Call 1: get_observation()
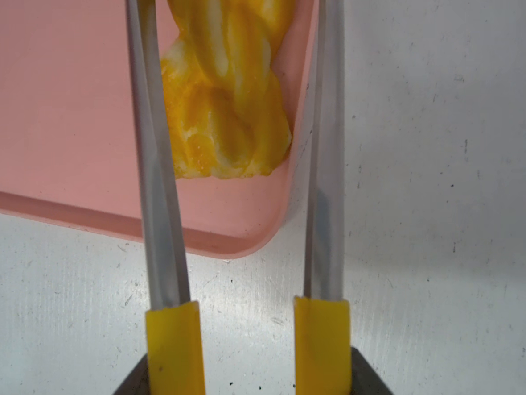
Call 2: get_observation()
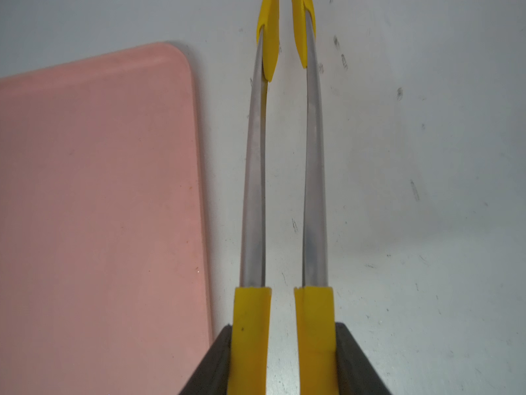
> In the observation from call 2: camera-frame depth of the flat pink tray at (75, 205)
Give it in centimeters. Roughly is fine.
20 cm.
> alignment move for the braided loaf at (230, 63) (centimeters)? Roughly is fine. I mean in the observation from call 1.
Left: 0 cm and up: 7 cm.
